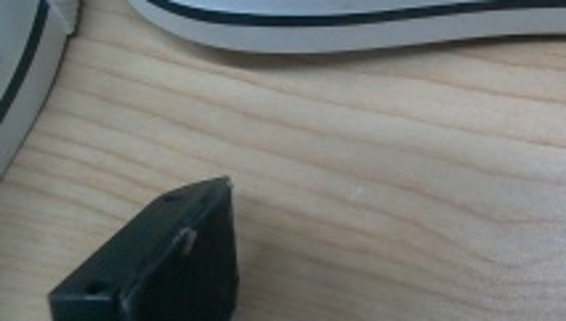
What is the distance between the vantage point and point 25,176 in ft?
0.418

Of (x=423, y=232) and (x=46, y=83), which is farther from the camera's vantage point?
(x=46, y=83)

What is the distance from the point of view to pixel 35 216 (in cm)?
12.2

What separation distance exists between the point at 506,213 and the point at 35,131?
3.89 inches

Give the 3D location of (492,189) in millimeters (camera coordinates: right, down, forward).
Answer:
(41, 6, 107)

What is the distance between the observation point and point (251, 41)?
11.5cm

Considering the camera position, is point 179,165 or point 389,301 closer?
point 389,301

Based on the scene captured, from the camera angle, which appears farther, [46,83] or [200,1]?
[46,83]

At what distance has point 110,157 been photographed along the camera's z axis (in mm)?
126

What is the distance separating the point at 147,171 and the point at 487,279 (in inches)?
2.77

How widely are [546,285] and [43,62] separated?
0.367 feet

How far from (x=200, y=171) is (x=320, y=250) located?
0.031 m

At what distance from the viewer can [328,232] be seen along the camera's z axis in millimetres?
109

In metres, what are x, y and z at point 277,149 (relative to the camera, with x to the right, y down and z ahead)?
(-0.001, -0.002, 0.120)

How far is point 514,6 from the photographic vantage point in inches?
4.20

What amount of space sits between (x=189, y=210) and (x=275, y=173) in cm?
3.8

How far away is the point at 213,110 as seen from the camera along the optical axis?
128 mm

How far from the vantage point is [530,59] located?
121 millimetres

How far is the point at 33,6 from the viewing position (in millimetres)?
129

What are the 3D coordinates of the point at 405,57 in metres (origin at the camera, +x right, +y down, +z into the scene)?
(0.027, -0.023, 0.127)
